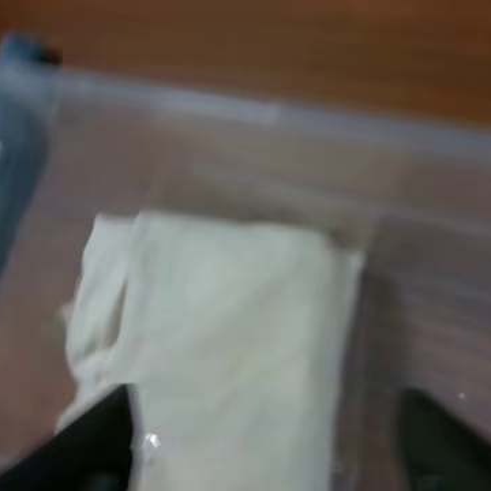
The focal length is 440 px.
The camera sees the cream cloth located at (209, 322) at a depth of 18.8 cm.
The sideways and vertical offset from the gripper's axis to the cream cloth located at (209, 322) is 2.9 cm to the left and 3.7 cm down.
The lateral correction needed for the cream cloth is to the left.
